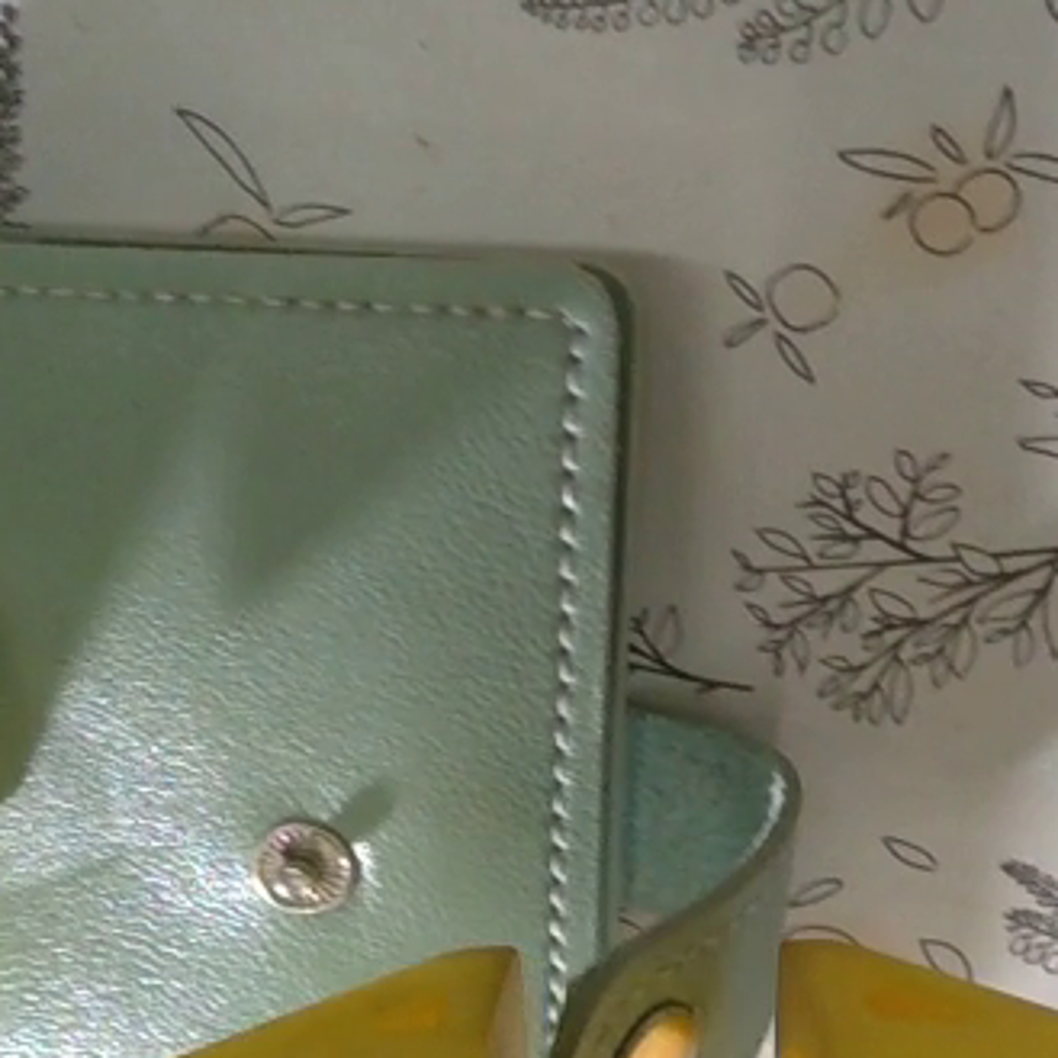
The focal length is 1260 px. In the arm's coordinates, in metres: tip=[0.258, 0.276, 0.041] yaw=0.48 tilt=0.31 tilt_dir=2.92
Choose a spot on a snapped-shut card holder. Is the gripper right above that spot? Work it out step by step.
Snapped-shut card holder: at (236, 535)
Spot straight below the gripper: (652, 1004)
Gap right in the image ~ -0.036 m
Gap up in the image ~ 0.032 m
Image right, in the arm's axes = (cos(yaw), sin(yaw)) = (cos(0.48), sin(0.48)) = (0.887, 0.462)
Image up, in the arm's axes = (-sin(yaw), cos(yaw)) = (-0.462, 0.887)
Move = gap right * image right + gap up * image up = -0.036 * (0.887, 0.462) + 0.032 * (-0.462, 0.887) = (-0.047, 0.012) m
Goal = tip + move = (0.258, 0.276) + (-0.047, 0.012) = (0.211, 0.288) m
Length of the move = sqrt((-0.047)**2 + 0.012**2) = 0.049 m
Lined up (within 0.02 m)? 0.049 >= 0.02, so no
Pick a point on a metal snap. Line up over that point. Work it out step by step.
Metal snap: at (310, 866)
Spot straight below the gripper: (652, 1004)
Gap right in the image ~ -0.033 m
Gap up in the image ~ 0.002 m
Image right, in the arm's axes = (cos(yaw), sin(yaw)) = (cos(0.48), sin(0.48)) = (0.887, 0.462)
Image up, in the arm's axes = (-sin(yaw), cos(yaw)) = (-0.462, 0.887)
Move = gap right * image right + gap up * image up = -0.033 * (0.887, 0.462) + 0.002 * (-0.462, 0.887) = (-0.030, -0.013) m
Goal = tip + move = (0.258, 0.276) + (-0.030, -0.013) = (0.228, 0.263) m
Length of the move = sqrt((-0.030)**2 + (-0.013)**2) = 0.033 m
Lined up already (within 0.02 m)? 0.033 >= 0.02, so no
